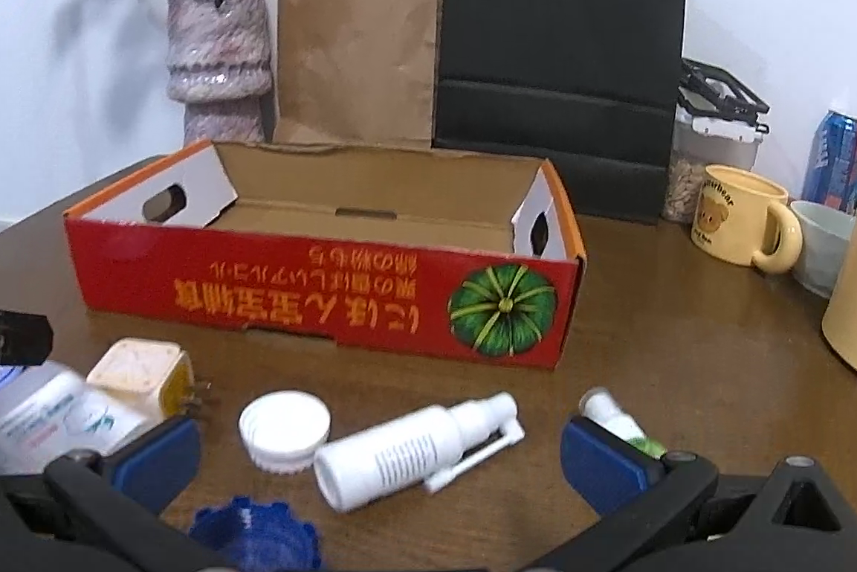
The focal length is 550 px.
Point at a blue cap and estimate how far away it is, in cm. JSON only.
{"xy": [262, 540], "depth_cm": 17.7}
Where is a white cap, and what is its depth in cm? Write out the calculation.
Position in the image: (283, 426)
Opposite edges: (240, 432), (328, 432)
Size in the image = 328 - 240 = 88 px
Physical size ~ 4.0 cm
Distance = focal length * physical size / size in the image = 550 * 4.0 / 88 = 25.0 cm
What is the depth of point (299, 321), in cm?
32.4
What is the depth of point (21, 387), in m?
0.21
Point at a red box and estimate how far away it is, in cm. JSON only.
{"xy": [419, 251], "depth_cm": 28.7}
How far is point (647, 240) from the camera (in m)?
0.50
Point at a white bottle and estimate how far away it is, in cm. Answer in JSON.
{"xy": [357, 469], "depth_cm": 20.7}
